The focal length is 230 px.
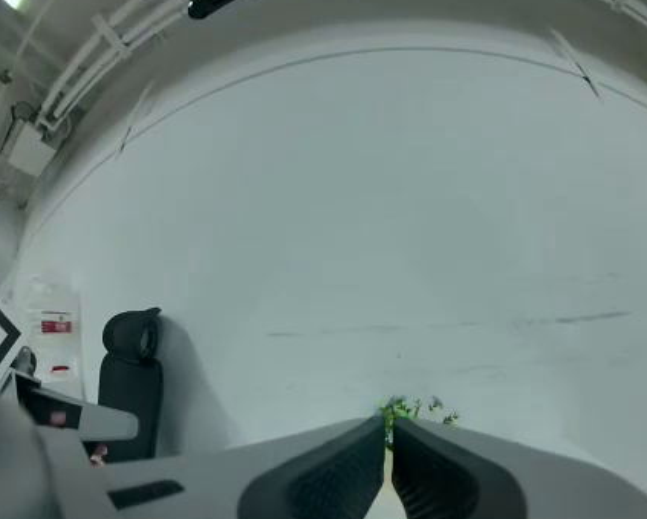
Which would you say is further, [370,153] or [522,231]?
[370,153]

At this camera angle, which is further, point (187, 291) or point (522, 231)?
point (187, 291)

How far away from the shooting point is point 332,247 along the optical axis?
1.958ft

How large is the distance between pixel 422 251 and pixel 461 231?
4.42 inches

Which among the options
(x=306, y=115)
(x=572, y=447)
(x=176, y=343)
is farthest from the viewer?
(x=306, y=115)

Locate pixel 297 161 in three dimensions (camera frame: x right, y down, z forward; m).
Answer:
(-0.087, -0.300, 0.721)

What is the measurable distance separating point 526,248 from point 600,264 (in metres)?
0.25

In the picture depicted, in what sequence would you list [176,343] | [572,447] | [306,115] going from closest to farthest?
[572,447] → [176,343] → [306,115]

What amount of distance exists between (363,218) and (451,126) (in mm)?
414

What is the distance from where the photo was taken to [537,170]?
0.48 metres

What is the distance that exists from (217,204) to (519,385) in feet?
3.31

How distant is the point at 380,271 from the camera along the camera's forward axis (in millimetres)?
539

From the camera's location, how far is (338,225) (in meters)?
0.61

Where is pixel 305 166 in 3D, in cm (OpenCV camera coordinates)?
(-6.1, -28.0, 70.6)

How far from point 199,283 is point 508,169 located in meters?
0.97

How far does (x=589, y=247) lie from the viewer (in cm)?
37.2

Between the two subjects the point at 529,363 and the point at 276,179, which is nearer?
the point at 529,363

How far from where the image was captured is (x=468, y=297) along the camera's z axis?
453mm

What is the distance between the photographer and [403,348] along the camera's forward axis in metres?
0.47

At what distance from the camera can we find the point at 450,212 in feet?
1.73

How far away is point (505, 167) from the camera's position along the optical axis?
51.5 centimetres

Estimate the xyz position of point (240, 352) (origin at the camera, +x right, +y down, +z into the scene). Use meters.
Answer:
(-0.232, 0.241, 0.600)

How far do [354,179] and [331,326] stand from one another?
1.309 feet
